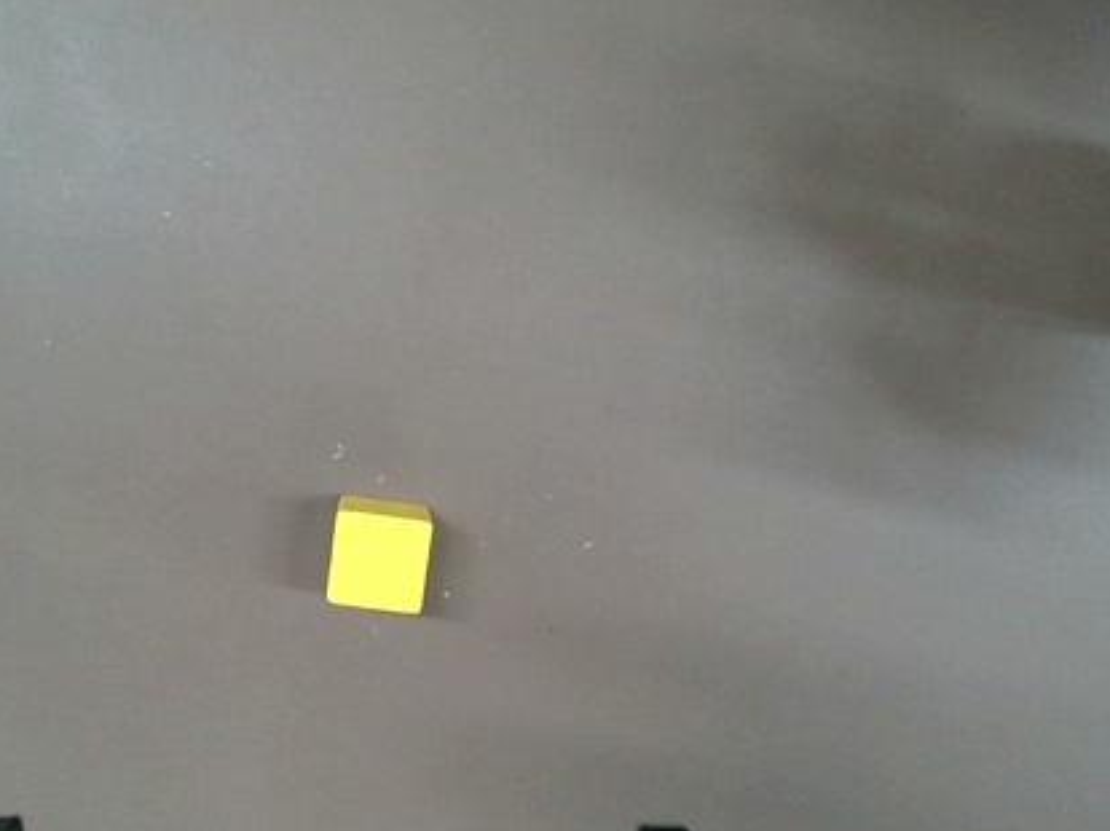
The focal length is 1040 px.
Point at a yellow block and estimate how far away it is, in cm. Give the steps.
Pixel: (382, 542)
Endpoints: (373, 610), (387, 503)
Size in pixels = sqrt((387 - 373)**2 + (610 - 503)**2) = 108 px
Real size ~ 5.6 cm
Depth = focal length * real size / size in pixels = 1040 * 5.6 / 108 = 53.9 cm
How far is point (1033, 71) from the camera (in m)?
0.546
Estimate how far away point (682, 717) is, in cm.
59.8
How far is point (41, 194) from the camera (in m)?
0.559
